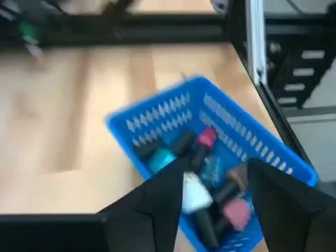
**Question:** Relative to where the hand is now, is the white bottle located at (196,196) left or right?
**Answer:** Left

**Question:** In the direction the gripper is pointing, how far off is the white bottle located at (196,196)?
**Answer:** Roughly 67 mm

